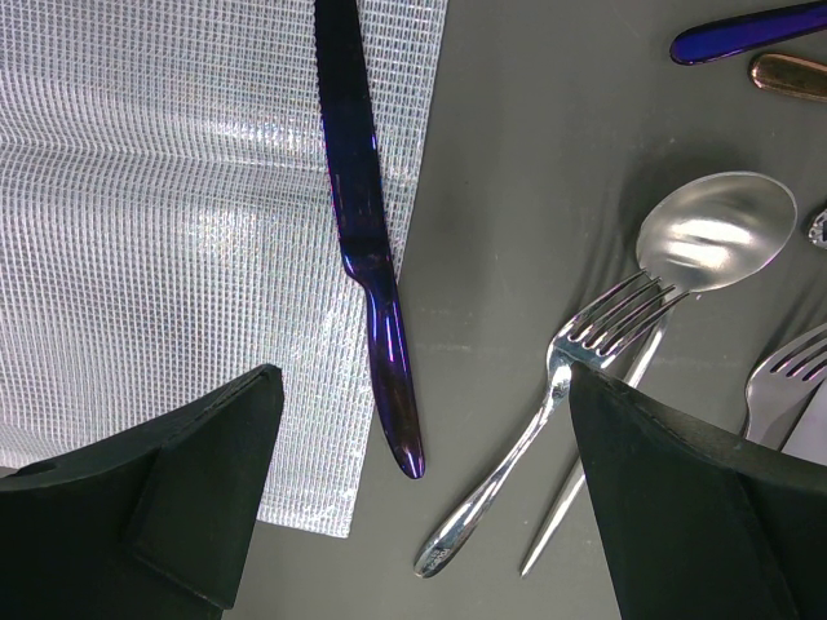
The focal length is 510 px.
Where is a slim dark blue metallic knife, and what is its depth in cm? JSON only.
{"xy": [340, 57], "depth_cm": 16.8}
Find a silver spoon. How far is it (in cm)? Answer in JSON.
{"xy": [716, 231], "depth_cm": 16.9}
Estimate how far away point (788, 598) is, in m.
0.06
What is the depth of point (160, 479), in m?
0.08
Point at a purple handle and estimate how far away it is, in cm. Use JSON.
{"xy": [368, 265], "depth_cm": 19.5}
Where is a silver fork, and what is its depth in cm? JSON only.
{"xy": [613, 322], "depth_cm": 20.3}
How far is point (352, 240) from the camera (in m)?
0.19
